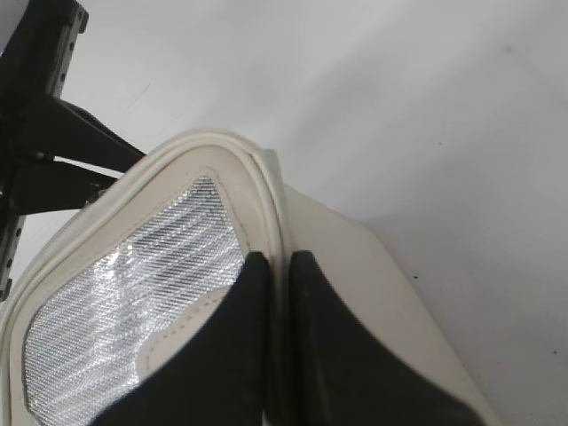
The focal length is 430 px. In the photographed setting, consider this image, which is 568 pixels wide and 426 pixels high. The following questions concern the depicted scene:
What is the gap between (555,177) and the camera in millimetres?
206

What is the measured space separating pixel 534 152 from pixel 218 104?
0.729 feet

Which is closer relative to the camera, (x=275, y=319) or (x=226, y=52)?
(x=275, y=319)

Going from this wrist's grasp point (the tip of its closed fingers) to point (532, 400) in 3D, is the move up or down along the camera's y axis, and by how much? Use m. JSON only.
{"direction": "down", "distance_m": 0.062}

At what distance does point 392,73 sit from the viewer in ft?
0.877

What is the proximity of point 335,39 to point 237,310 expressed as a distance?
0.251m

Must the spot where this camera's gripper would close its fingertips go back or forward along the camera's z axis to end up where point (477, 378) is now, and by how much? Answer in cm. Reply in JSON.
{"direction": "forward", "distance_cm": 7.9}

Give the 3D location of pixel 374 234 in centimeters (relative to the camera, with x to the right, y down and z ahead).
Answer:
(5.0, 2.1, 24.6)

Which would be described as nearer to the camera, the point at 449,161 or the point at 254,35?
the point at 449,161

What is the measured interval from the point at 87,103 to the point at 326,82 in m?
0.275

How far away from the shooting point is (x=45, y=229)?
423mm

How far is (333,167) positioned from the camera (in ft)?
0.891

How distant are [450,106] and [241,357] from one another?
0.692 ft

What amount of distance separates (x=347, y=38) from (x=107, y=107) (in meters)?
0.251

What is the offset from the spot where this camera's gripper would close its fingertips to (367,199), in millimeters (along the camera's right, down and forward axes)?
(49, -24, 132)

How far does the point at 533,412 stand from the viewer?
7.31 inches

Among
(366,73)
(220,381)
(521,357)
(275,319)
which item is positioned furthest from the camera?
(366,73)

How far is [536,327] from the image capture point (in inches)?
7.63

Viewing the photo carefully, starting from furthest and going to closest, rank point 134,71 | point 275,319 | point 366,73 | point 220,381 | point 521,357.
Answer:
point 134,71
point 366,73
point 521,357
point 275,319
point 220,381

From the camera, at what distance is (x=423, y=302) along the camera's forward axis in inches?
8.73

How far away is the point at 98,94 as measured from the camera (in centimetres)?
44.0

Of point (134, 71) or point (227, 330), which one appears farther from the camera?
point (134, 71)

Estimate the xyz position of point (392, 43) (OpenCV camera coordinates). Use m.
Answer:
(0.067, -0.096, 0.273)

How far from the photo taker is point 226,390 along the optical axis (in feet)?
0.204

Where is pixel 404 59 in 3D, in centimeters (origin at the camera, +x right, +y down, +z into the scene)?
(7.2, -8.3, 26.6)

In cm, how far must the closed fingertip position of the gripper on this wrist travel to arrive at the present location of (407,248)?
13.0
